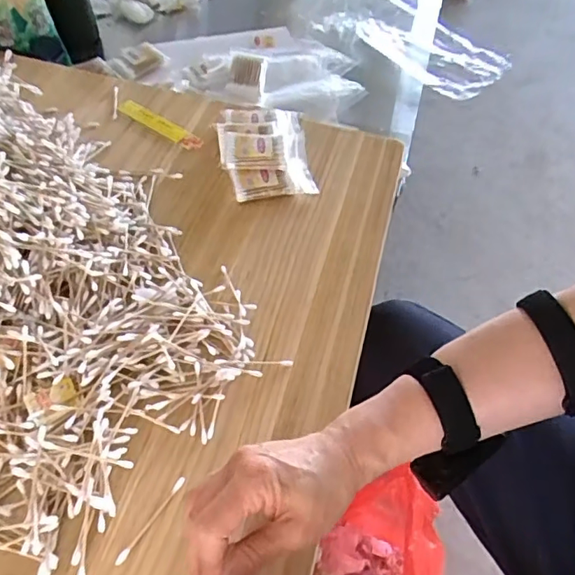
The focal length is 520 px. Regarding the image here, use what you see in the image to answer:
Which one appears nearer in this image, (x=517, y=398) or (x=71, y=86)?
(x=517, y=398)

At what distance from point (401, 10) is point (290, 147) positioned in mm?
587

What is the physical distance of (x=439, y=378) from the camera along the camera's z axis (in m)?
0.358

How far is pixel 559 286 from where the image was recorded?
1351mm

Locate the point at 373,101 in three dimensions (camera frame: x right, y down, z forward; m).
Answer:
(0.152, -0.327, 0.910)

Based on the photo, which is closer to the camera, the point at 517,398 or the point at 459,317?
the point at 517,398

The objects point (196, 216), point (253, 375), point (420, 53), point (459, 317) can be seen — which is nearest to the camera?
point (253, 375)

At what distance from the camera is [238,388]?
1.624ft

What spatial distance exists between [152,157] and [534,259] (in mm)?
1096

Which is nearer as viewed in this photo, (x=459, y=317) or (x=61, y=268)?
(x=61, y=268)

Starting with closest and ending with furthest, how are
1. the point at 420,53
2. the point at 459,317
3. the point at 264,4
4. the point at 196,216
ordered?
the point at 196,216 → the point at 420,53 → the point at 264,4 → the point at 459,317

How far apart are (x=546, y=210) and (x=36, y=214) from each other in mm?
1395

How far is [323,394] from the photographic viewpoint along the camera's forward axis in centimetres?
49.7

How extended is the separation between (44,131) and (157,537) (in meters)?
0.452

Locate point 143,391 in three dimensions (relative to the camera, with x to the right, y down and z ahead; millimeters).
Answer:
(-132, 96, 487)

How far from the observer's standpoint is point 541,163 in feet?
5.257

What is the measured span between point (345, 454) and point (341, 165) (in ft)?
1.537

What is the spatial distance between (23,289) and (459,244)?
1.177 m

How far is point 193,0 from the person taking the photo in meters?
1.067

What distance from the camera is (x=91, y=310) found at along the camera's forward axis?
0.542m

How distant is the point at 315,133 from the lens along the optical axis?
0.752m

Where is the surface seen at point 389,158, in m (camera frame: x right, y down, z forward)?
(0.147, -0.185, 0.738)

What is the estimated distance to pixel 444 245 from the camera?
139.9cm
